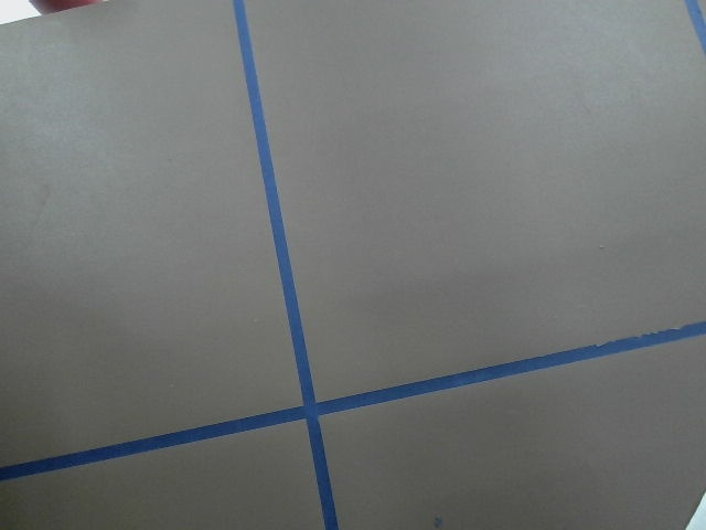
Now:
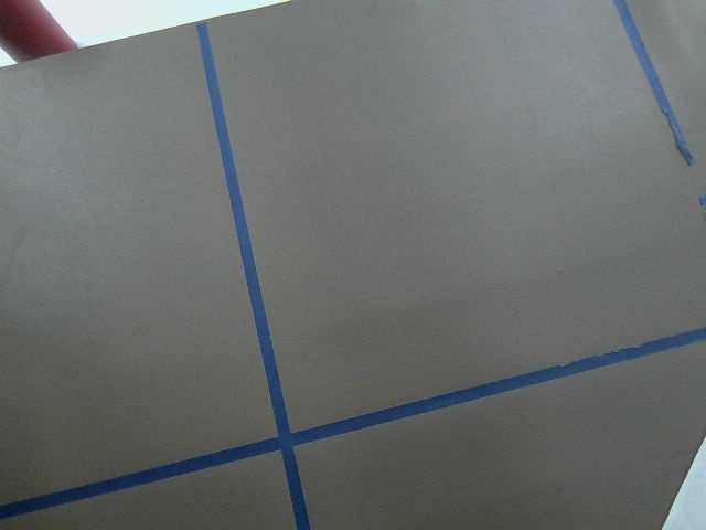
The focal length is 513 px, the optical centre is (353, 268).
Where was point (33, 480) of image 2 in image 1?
[56, 439]
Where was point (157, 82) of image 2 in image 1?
[187, 37]
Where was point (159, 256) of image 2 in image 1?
[186, 218]
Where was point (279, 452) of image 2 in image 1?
[304, 421]
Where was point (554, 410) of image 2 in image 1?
[588, 390]
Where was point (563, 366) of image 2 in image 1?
[599, 346]
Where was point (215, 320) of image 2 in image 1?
[242, 285]
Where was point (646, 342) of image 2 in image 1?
[688, 325]
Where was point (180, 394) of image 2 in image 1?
[205, 359]
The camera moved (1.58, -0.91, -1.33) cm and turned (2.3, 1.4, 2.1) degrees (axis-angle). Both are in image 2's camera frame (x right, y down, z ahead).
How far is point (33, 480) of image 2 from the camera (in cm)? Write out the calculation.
In image 1: (56, 439)
Lens distortion: small
With the camera's turn undone = (56, 439) rotated by (-2.3, -1.4, -2.1) degrees = (41, 476)
Shift in x = 41 - 33 = 8 px, too small to triangulate
Depth by eye ≈ 41.0 cm
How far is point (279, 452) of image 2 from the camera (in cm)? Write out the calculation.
In image 1: (304, 421)
Lens distortion: small
With the camera's turn undone = (304, 421) rotated by (-2.3, -1.4, -2.1) degrees = (297, 446)
Shift in x = 297 - 279 = 18 px
Pixels from centre = 297 - 353 = -56 px
Depth = (focal length · move right - pixels from centre · move ahead) / shift = (513 · 1.58 - (-56) · (-1.33)) / 18 = (810.54 - 74.48) / 18 = 736.06 / 18 = 40.9 cm
